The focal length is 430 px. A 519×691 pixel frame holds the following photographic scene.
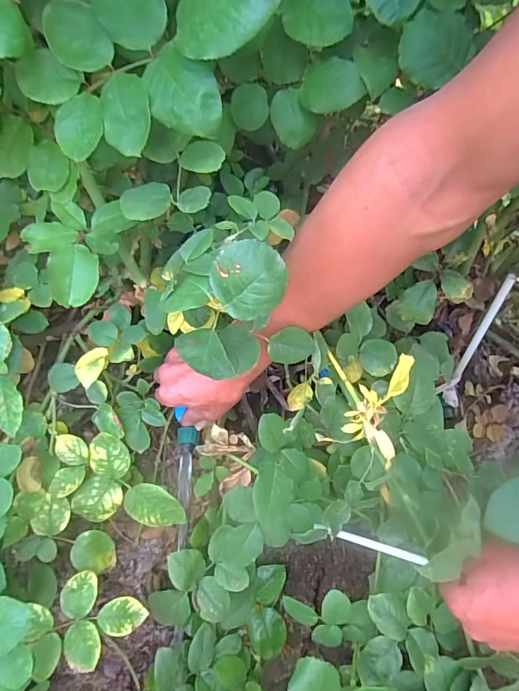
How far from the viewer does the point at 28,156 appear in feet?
1.07

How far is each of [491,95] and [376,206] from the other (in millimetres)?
75

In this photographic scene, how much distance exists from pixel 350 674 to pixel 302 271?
366mm

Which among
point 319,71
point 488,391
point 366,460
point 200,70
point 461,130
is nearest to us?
point 461,130

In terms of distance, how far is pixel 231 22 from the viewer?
0.771ft

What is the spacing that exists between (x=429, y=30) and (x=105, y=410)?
0.41 m

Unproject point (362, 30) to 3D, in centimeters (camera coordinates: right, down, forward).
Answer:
(8.4, -25.9, 36.9)

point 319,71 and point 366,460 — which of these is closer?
point 319,71

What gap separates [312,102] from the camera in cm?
35.7

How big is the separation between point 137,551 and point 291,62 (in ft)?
1.73

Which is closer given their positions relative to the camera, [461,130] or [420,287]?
[461,130]

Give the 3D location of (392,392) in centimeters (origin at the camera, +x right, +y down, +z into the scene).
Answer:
(10.9, 3.9, 35.2)

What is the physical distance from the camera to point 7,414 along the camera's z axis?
38.5cm

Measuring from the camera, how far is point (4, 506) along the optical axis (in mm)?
345

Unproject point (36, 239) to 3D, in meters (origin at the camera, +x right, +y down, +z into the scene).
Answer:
(-0.166, -0.078, 0.324)

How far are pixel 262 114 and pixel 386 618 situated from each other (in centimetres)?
45.2

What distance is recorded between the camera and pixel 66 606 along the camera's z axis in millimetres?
363

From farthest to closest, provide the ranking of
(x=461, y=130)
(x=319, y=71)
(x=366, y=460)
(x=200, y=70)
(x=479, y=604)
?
(x=366, y=460) → (x=319, y=71) → (x=479, y=604) → (x=200, y=70) → (x=461, y=130)

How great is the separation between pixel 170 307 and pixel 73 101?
0.14 m

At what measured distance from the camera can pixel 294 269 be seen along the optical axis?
1.045 ft

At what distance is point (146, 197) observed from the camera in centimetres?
31.0

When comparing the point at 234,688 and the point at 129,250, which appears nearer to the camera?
the point at 129,250

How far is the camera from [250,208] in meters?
0.31
